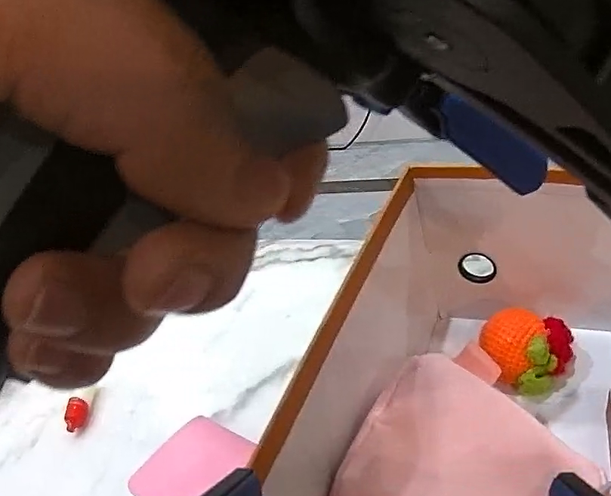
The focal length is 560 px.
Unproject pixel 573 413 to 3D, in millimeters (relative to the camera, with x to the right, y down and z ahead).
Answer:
(144, 87, 273)

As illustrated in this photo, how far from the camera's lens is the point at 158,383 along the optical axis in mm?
406

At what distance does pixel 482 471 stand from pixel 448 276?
0.141 m

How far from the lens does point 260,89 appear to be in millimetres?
92

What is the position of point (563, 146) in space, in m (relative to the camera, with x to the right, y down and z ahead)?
(0.053, -0.023, 0.110)

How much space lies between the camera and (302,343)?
0.390m

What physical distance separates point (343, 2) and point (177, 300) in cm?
5.5

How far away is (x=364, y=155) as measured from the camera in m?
1.493

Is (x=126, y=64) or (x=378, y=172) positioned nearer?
(x=126, y=64)

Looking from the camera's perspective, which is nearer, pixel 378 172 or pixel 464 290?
pixel 464 290

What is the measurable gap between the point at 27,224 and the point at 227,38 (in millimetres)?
43

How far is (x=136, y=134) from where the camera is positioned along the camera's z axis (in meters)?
0.078

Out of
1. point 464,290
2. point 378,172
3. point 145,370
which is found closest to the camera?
point 464,290

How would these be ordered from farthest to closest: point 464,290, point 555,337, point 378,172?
point 378,172 > point 464,290 > point 555,337

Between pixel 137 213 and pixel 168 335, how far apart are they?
372 mm

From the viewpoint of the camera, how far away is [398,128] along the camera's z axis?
147.6 centimetres

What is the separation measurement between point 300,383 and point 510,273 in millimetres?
163

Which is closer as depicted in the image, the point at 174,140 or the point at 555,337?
the point at 174,140

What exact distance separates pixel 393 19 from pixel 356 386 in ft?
0.629

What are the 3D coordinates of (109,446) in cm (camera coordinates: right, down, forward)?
(-14.3, 13.3, 37.0)

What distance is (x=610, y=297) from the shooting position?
293 mm

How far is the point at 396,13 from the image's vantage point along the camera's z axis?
8.2 centimetres

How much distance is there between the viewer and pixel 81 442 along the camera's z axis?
382 mm
